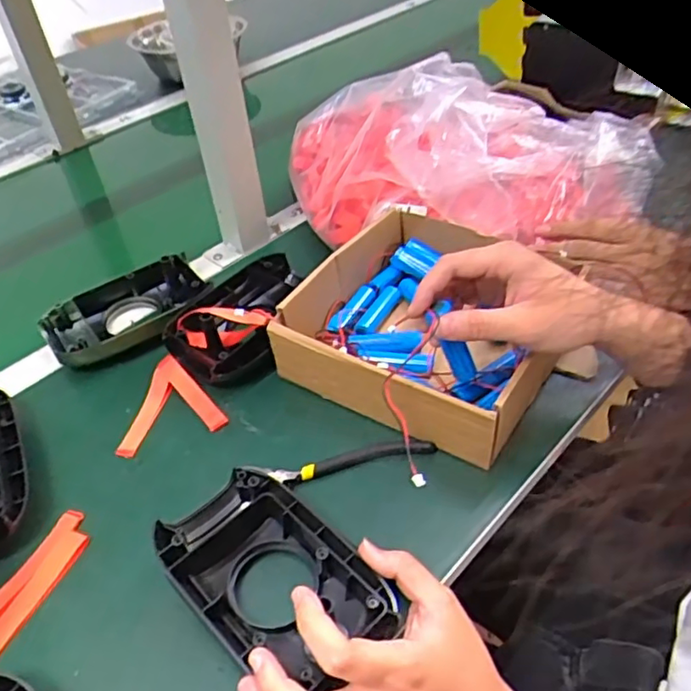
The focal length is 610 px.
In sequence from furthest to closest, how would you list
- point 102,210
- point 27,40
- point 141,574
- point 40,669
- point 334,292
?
point 102,210
point 27,40
point 334,292
point 141,574
point 40,669

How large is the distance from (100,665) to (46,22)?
2.63 m

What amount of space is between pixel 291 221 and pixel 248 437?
31.9cm

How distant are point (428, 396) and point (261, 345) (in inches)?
6.64

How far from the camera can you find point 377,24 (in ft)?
3.97

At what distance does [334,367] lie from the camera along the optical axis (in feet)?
1.60

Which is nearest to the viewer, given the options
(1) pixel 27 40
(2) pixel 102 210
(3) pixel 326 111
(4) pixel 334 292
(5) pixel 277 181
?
(4) pixel 334 292

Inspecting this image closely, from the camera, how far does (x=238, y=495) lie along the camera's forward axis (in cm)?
44.2

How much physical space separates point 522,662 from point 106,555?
0.36 meters

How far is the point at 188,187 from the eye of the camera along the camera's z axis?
2.526ft

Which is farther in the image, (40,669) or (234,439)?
(234,439)

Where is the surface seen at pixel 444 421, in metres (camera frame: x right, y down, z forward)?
(0.073, 0.056, 0.453)

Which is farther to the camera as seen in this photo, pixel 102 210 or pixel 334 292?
pixel 102 210

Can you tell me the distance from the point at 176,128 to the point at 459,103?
0.67 metres

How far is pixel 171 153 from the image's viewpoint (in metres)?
1.17

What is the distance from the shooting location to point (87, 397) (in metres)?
0.55

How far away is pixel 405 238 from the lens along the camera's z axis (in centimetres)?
60.5

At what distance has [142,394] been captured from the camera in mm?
548

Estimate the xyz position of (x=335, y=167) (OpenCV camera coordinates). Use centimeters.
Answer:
(-1.0, -18.8, 64.7)

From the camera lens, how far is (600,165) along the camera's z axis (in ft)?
2.02

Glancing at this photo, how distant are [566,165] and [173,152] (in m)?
0.79

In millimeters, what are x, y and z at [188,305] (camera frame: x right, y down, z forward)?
(-151, -39, 590)

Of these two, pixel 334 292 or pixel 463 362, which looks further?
pixel 334 292
